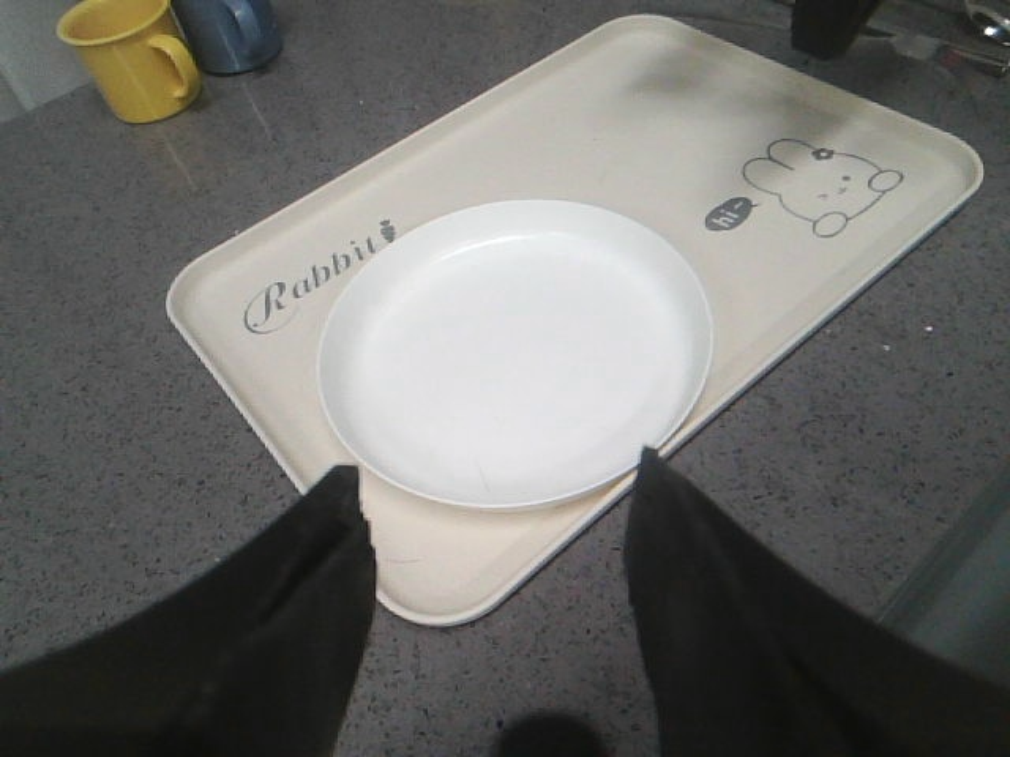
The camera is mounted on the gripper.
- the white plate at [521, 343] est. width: 182 millimetres
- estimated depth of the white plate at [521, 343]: 377 millimetres
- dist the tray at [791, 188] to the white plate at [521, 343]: 177 millimetres
